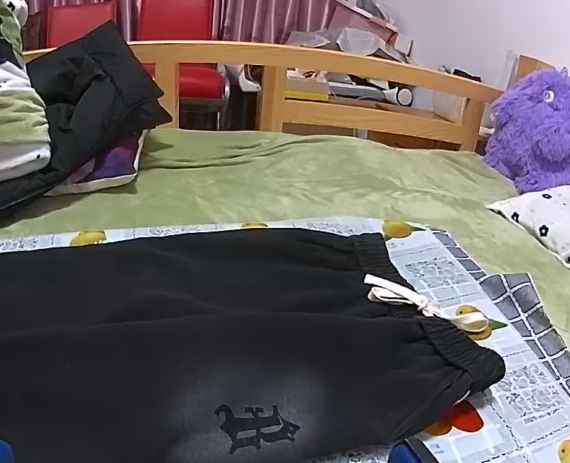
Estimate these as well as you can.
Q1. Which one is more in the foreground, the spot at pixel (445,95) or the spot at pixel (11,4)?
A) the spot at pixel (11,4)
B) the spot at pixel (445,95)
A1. A)

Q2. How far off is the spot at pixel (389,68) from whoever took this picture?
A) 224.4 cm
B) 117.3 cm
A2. B)

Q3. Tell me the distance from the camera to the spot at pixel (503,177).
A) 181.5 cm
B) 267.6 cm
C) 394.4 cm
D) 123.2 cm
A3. D)

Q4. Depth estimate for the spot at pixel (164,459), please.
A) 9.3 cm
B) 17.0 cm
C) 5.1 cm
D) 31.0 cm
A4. D)

